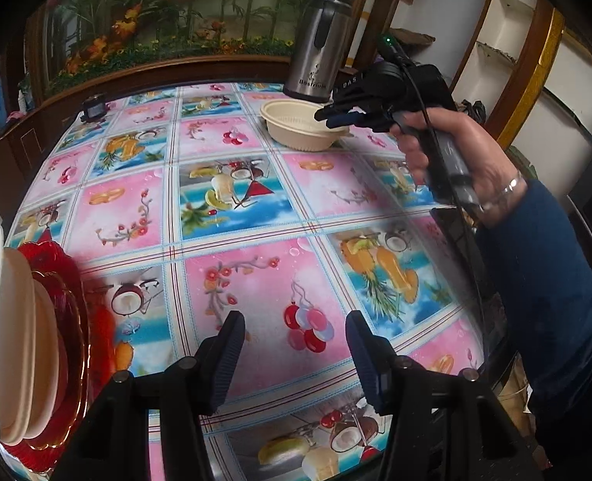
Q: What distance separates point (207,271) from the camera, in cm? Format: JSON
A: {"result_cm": 20}
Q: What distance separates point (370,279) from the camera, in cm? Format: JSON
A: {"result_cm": 23}
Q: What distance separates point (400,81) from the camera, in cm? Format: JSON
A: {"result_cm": 17}
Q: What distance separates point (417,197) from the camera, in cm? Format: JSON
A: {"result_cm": 35}
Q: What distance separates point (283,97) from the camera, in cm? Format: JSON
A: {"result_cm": 52}
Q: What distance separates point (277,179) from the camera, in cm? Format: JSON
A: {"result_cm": 29}
